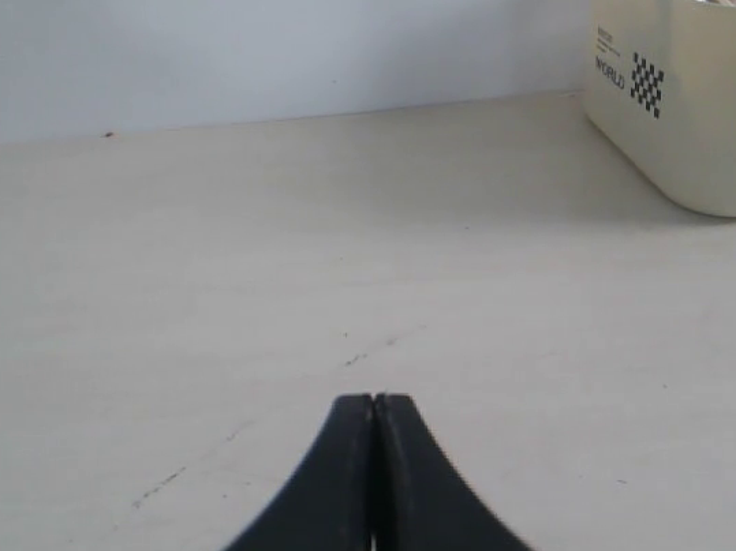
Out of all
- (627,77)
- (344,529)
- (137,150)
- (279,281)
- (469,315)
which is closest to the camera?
(344,529)

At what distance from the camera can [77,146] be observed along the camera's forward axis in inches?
25.86

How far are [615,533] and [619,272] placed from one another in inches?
7.33

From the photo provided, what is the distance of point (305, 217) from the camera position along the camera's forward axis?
51.2 cm

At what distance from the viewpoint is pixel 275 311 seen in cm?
42.2

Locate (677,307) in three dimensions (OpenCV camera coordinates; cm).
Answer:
(17.9, 1.8, 39.1)

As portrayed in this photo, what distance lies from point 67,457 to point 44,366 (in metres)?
0.079

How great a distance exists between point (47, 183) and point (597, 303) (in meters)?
0.473

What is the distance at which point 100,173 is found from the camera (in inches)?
23.82

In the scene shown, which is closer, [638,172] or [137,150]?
[638,172]

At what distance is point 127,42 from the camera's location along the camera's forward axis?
61.4 cm

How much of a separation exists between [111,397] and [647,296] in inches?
12.35

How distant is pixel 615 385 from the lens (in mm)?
347

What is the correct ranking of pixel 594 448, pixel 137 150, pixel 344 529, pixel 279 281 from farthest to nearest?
pixel 137 150 → pixel 279 281 → pixel 594 448 → pixel 344 529

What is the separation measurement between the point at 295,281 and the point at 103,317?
12.5 centimetres

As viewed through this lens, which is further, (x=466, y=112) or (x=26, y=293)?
(x=466, y=112)

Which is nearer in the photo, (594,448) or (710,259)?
(594,448)

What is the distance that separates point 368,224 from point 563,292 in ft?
0.504

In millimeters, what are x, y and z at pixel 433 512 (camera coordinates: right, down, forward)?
(8, 28, 79)

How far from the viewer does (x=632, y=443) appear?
1.039 ft

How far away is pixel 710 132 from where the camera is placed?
1.389 feet

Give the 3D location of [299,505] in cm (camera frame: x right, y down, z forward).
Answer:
(-0.8, 2.7, 8.1)

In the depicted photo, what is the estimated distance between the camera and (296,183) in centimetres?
55.7
